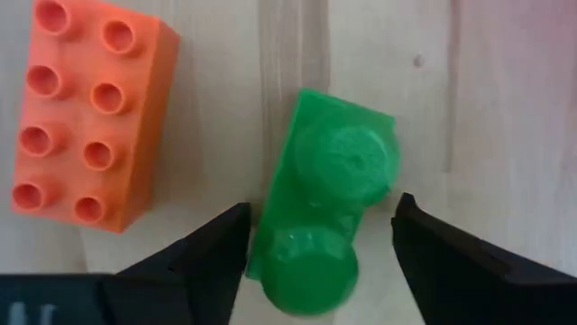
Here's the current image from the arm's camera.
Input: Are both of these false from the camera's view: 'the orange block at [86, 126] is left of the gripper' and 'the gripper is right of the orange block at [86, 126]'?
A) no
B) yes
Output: A
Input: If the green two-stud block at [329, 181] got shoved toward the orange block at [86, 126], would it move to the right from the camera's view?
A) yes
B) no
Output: B
